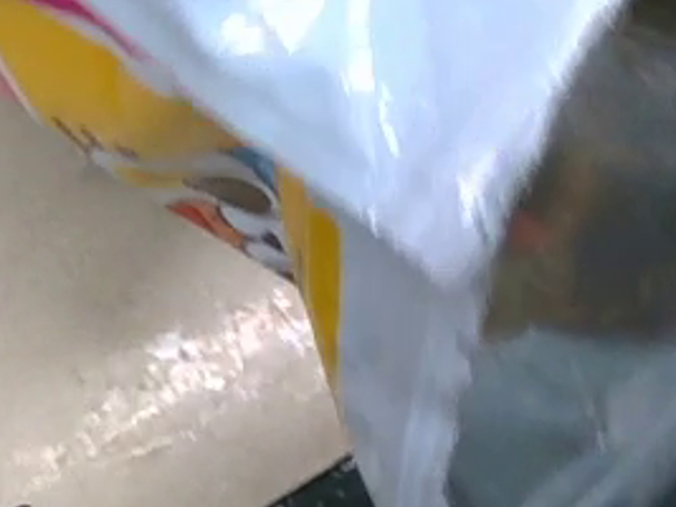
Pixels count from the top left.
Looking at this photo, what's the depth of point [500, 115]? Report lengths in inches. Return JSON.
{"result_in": 5.7}
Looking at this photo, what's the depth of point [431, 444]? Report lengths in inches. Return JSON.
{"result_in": 7.6}
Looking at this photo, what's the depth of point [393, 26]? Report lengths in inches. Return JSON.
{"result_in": 5.6}
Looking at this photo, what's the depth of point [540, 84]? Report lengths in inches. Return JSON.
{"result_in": 5.6}
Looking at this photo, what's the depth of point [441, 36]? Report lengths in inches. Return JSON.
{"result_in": 5.6}
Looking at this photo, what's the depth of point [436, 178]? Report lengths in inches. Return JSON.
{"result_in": 5.8}
